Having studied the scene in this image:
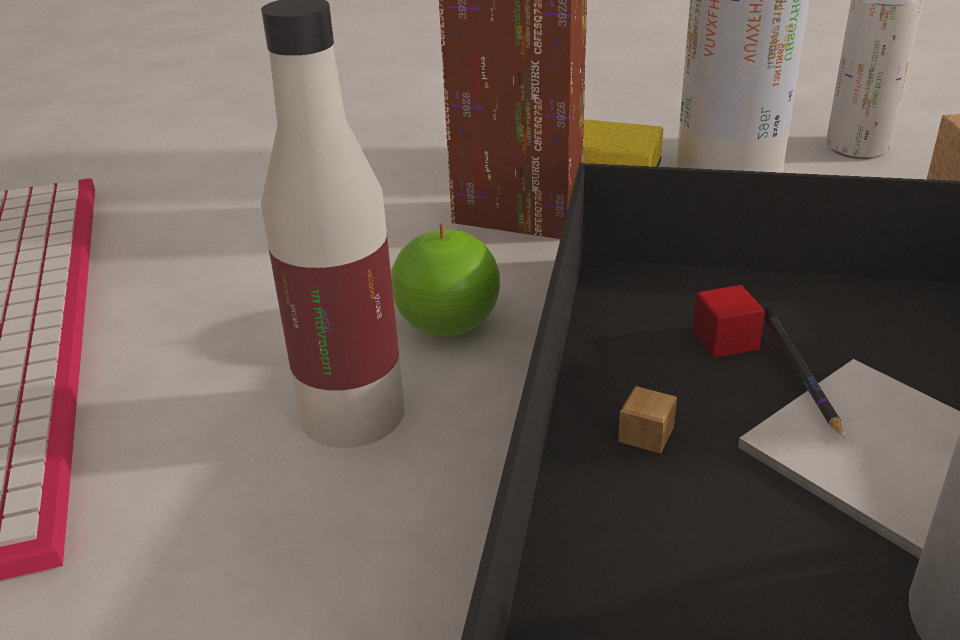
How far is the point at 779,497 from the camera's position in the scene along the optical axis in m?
0.479

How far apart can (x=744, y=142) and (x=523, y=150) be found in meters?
0.190

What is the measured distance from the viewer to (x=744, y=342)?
1.890ft

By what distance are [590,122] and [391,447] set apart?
401 mm

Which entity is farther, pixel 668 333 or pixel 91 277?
pixel 91 277

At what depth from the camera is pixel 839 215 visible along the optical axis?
2.058 feet

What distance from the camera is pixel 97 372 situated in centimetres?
59.3

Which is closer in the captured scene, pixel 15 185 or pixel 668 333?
pixel 668 333

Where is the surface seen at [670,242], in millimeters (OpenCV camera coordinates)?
(132, -54, 662)

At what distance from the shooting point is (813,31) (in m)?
1.096

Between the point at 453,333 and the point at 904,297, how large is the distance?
29.6cm

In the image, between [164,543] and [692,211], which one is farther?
[692,211]

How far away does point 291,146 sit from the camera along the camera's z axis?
1.452 ft

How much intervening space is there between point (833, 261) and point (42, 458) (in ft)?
1.647

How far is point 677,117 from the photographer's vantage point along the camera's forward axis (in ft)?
2.951

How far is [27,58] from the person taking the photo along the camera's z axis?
43.89 inches

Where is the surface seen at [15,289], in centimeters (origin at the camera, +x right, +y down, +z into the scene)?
(-31.4, -2.1, 64.8)
